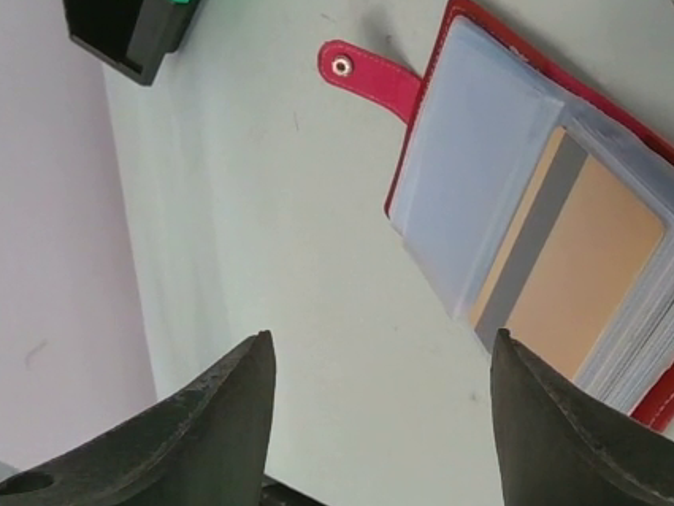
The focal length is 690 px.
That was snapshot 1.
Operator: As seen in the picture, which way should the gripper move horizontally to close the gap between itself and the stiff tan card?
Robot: Right
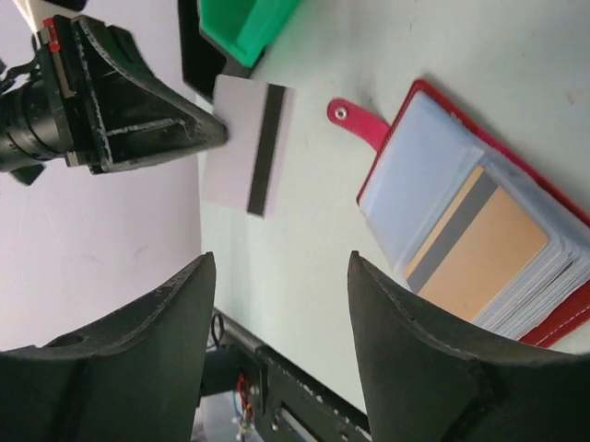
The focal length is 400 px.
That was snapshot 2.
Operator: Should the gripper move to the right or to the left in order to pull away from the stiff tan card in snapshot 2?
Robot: Left
